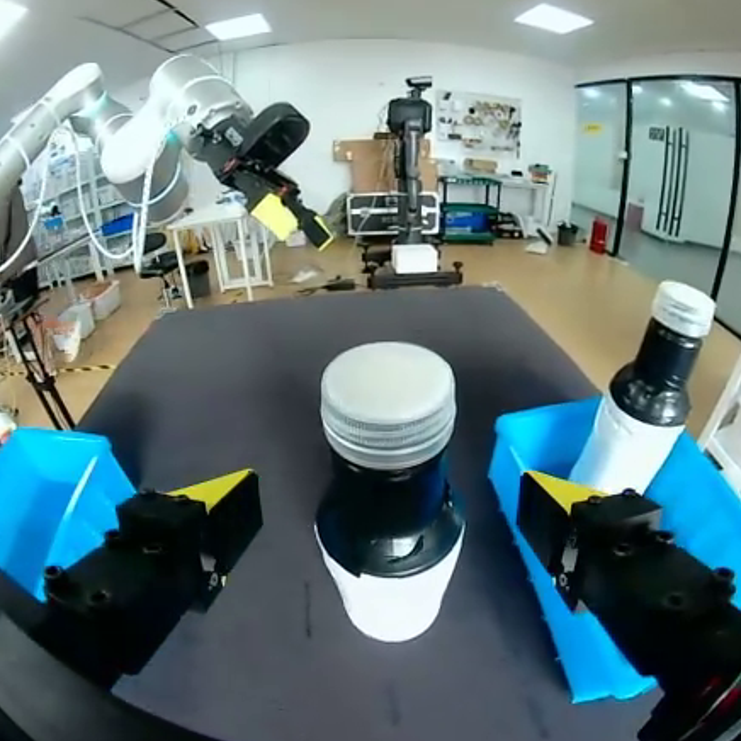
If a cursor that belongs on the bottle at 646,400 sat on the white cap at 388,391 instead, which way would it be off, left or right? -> Left
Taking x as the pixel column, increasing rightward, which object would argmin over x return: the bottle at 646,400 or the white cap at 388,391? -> The white cap
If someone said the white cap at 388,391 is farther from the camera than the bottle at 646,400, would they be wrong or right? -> Wrong
